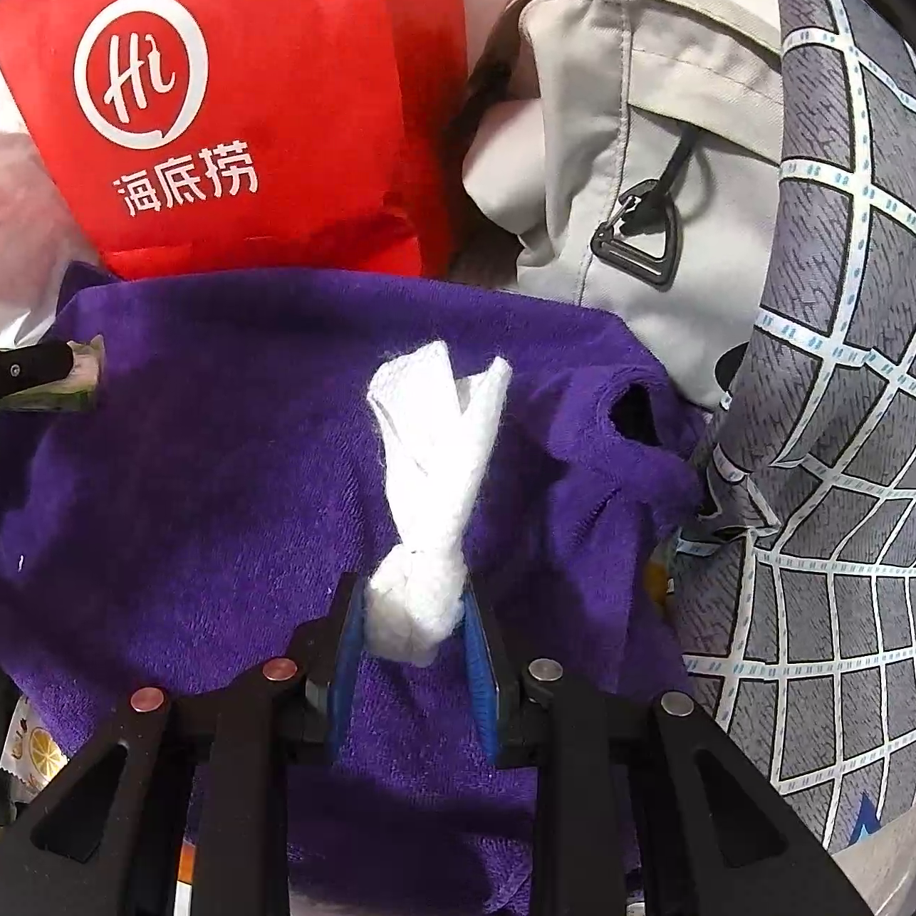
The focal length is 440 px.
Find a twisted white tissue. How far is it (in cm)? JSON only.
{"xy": [436, 422], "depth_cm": 12.0}
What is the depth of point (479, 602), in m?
0.10
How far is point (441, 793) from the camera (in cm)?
11.1
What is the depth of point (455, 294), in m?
0.17
